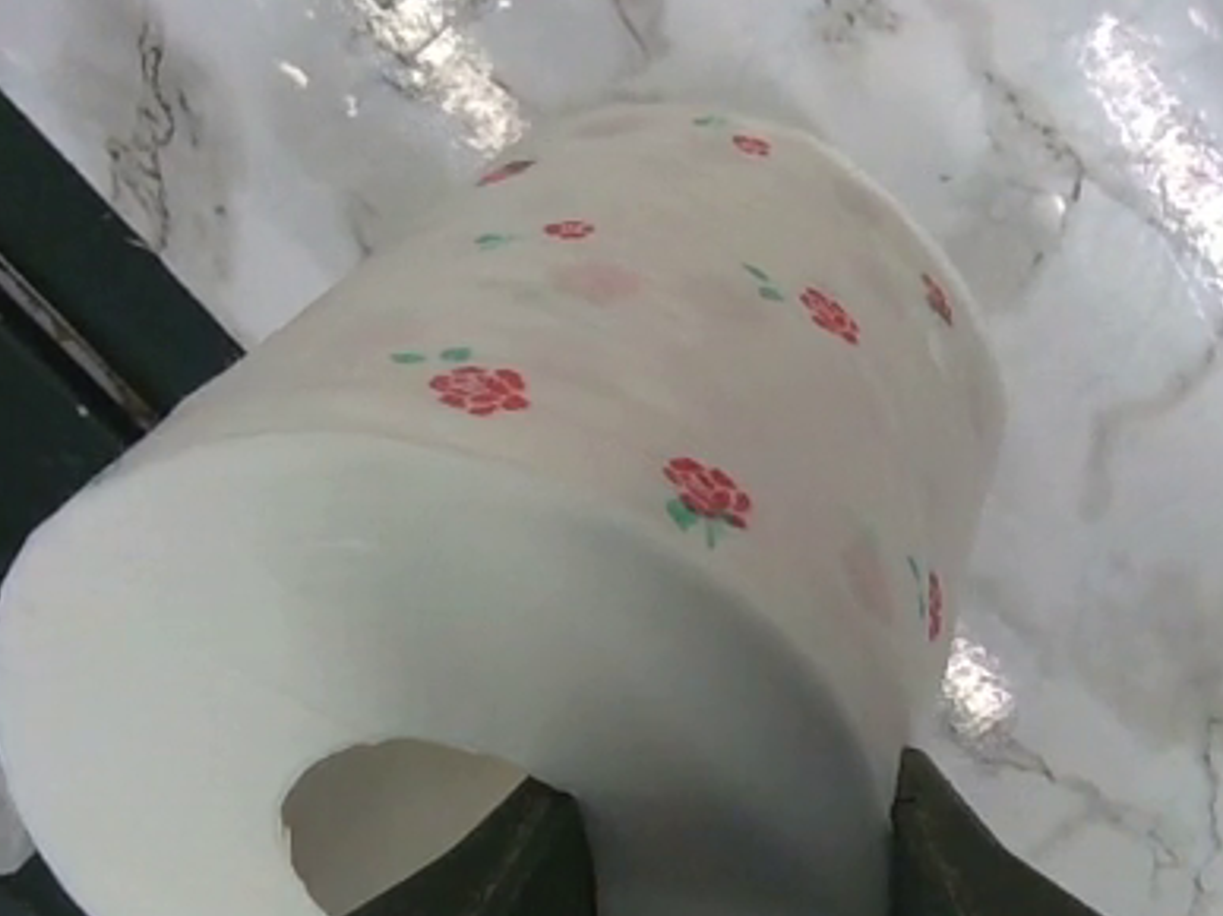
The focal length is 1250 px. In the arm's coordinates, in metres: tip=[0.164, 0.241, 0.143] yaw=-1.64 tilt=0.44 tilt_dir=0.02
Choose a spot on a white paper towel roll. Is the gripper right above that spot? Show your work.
White paper towel roll: pixel (564, 446)
Where the gripper would land: (741, 773)
Offset right in the image ≈ -0.012 m
Offset up in the image ≈ 0.048 m
Image right, in the arm's axes = (cos(yaw), sin(yaw)) = (cos(-1.64), sin(-1.64)) = (-0.069, -0.998)
Image up, in the arm's axes = (-sin(yaw), cos(yaw)) = (0.998, -0.069)
Move = offset right × image right + offset up × image up = -0.012 × (-0.069, -0.998) + 0.048 × (0.998, -0.069) = (0.049, 0.009) m
New position = tip + move = (0.164, 0.241) + (0.049, 0.009) = (0.213, 0.250) m
Distance to move = √(0.049² + 0.009²) = 0.050 m
Lined up (within 0.02 m)? 0.050 ≥ 0.02, so no
